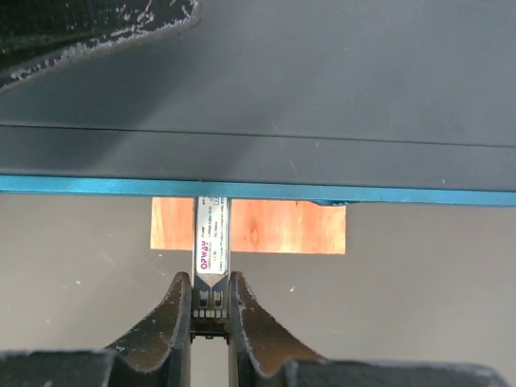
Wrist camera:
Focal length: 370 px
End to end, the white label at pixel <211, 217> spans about 2.7 centimeters.
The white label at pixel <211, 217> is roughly 1.1 centimeters across.
